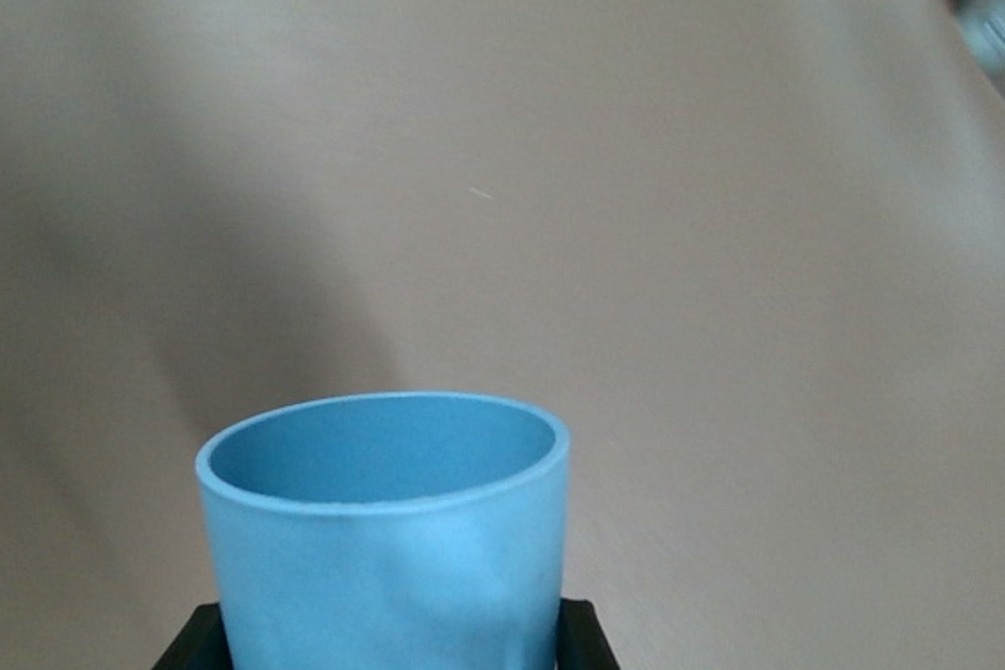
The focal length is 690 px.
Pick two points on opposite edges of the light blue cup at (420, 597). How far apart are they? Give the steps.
True size ≈ 6.5 cm
Endpoints: (220, 597), (557, 597)
Size in pixels = 557 - 220 = 337 px
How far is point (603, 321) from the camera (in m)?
0.335
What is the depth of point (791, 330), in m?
0.341
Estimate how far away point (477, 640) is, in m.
0.120
